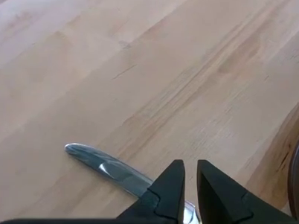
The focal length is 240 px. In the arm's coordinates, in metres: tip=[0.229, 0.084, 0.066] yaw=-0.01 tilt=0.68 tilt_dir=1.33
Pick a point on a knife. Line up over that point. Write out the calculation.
Knife: pixel (111, 171)
Spot straight below the gripper: (168, 186)
Gap right in the image ≈ -0.041 m
Gap up in the image ≈ 0.010 m
Image right, in the arm's axes = (cos(yaw), sin(yaw)) = (cos(-0.01), sin(-0.01)) = (1.000, -0.010)
Image up, in the arm's axes = (-sin(yaw), cos(yaw)) = (0.010, 1.000)
Move = gap right × image right + gap up × image up = -0.041 × (1.000, -0.010) + 0.010 × (0.010, 1.000) = (-0.041, 0.010) m
Target = tip + move = (0.229, 0.084) + (-0.041, 0.010) = (0.188, 0.094) m
Length of the move = √((-0.041)² + 0.010²) = 0.042 m
Lined up to begin with (within 0.02 m)? 0.042 ≥ 0.02, so no
